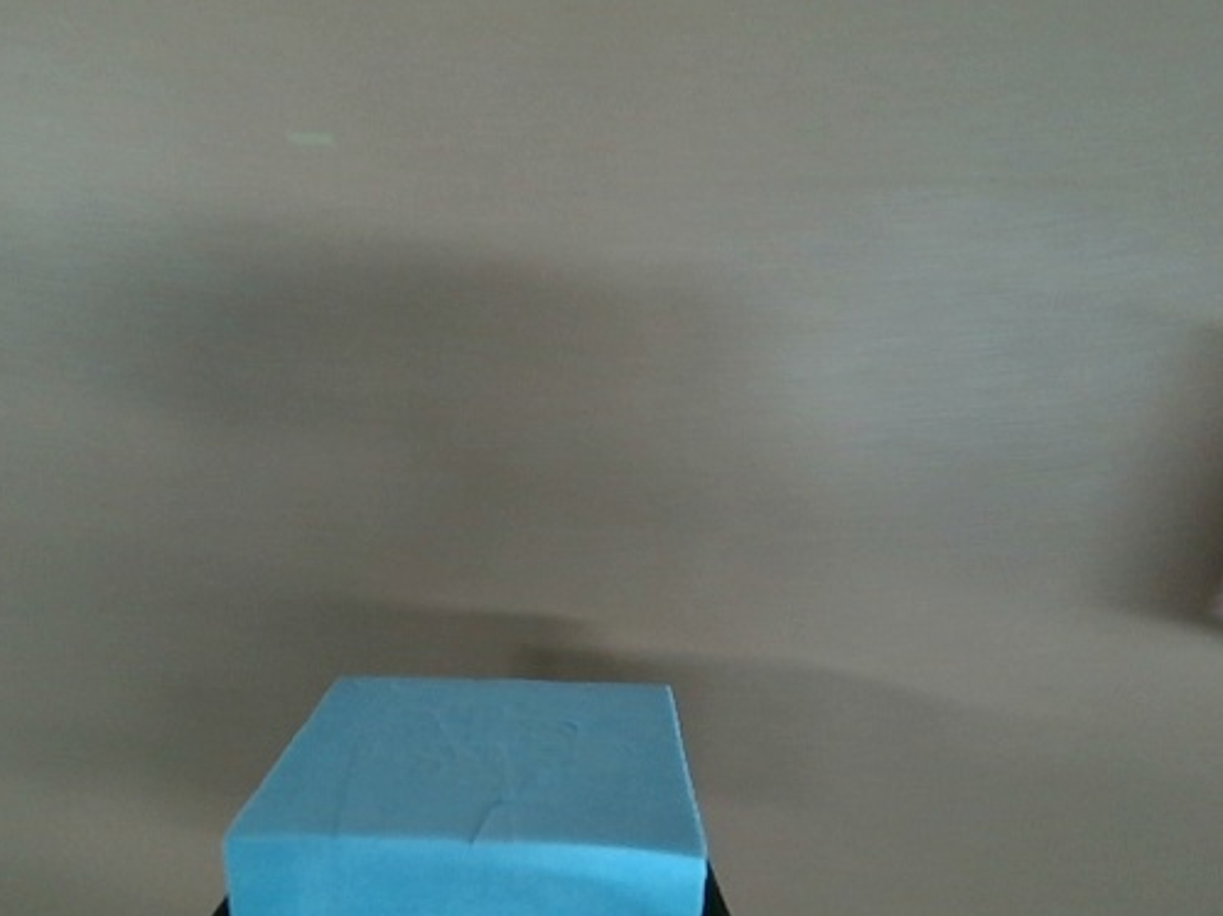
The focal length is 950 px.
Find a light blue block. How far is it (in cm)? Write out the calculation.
Pixel: (470, 858)
Edges: (229, 896), (701, 896)
Apparent size = 701 - 229 = 472 px
Real size ~ 5.8 cm
Distance = focal length * real size / apparent size = 950 * 5.8 / 472 = 11.7 cm
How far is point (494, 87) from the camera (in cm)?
19.3
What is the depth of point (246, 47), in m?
0.196
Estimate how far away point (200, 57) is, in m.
0.197
